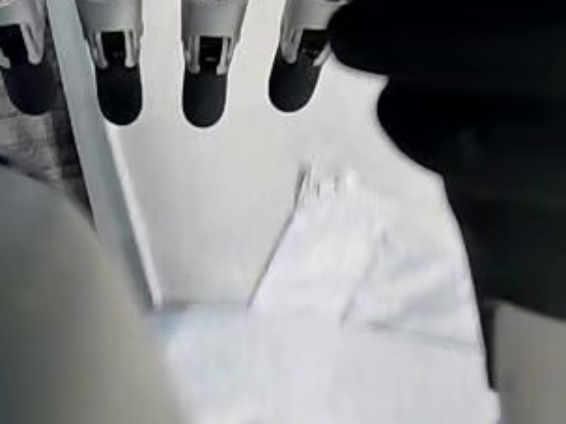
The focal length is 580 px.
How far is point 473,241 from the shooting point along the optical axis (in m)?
0.074

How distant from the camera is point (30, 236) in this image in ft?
0.483

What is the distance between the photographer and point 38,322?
12.0 cm

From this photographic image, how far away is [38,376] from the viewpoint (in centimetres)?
10.9

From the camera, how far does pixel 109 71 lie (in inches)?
6.27

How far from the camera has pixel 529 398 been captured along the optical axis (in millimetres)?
82

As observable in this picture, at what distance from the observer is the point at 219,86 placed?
0.172 metres

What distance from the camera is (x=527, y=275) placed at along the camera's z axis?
0.233 ft

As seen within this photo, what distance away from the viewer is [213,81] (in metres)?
0.168
